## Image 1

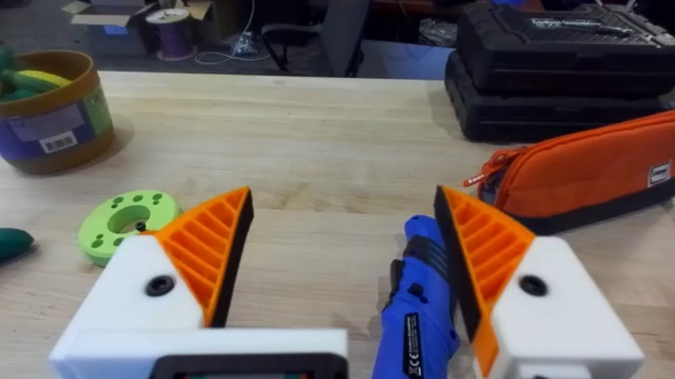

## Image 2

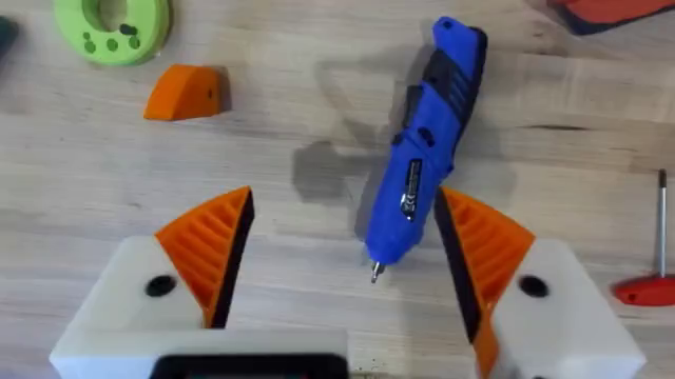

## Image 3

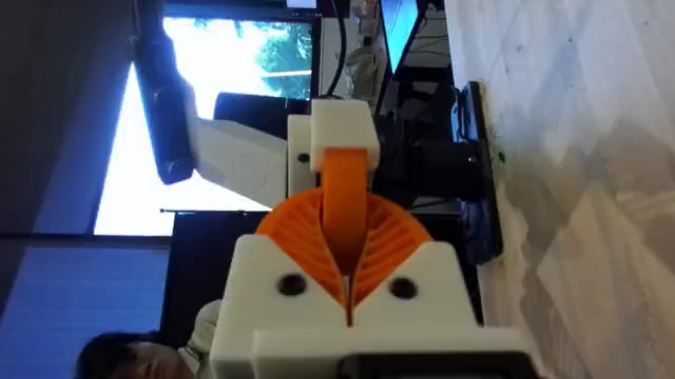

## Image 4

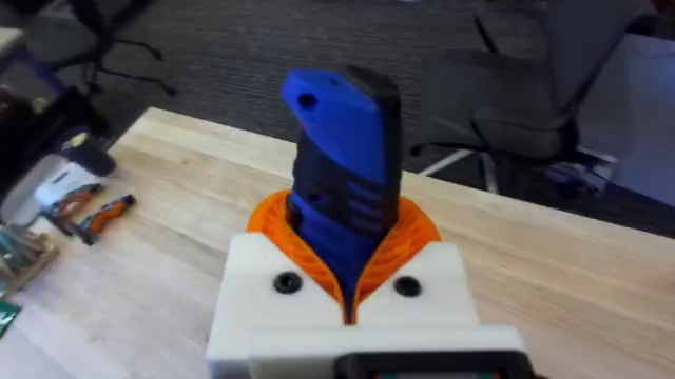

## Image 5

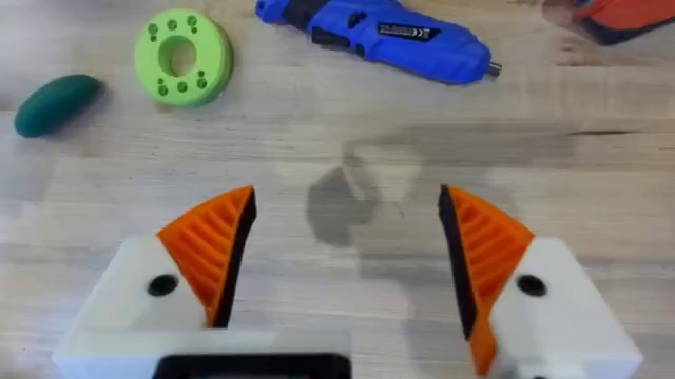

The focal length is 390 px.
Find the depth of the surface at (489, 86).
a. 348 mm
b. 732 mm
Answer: a. 348 mm
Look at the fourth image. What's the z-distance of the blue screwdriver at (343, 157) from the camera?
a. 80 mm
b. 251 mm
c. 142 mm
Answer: c. 142 mm
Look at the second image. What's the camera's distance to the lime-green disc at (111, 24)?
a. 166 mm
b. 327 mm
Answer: b. 327 mm
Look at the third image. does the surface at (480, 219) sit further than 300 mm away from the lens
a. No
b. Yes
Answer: b. Yes
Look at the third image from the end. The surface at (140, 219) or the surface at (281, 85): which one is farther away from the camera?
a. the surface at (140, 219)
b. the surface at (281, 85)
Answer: b. the surface at (281, 85)
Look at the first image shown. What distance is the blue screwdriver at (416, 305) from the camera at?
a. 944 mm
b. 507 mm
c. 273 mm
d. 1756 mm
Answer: c. 273 mm
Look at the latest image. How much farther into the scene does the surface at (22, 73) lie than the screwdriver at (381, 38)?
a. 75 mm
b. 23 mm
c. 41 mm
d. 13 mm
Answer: a. 75 mm
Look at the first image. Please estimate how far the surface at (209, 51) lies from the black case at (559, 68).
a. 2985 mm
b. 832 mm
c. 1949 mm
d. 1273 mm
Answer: a. 2985 mm
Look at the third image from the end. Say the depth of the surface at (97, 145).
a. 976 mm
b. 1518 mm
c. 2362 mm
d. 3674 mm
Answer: c. 2362 mm
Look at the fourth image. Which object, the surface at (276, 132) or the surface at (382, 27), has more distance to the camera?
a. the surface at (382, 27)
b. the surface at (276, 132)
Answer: a. the surface at (382, 27)
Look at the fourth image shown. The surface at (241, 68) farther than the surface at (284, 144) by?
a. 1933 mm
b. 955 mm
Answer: a. 1933 mm
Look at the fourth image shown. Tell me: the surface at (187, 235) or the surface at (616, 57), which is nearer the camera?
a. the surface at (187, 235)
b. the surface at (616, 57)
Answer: a. the surface at (187, 235)
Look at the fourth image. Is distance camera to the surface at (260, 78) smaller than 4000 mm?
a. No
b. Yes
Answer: b. Yes
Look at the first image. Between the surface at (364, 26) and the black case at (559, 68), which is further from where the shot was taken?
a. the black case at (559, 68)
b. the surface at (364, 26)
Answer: b. the surface at (364, 26)
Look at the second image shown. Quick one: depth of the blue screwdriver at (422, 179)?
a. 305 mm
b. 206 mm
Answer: a. 305 mm
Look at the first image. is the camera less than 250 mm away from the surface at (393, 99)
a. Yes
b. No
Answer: b. No
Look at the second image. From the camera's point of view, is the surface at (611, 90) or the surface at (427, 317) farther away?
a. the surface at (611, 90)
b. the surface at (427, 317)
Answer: b. the surface at (427, 317)
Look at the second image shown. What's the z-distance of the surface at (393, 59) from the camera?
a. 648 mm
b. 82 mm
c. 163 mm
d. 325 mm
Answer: d. 325 mm
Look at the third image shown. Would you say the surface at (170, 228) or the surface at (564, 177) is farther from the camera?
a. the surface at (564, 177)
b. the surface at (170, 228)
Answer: b. the surface at (170, 228)
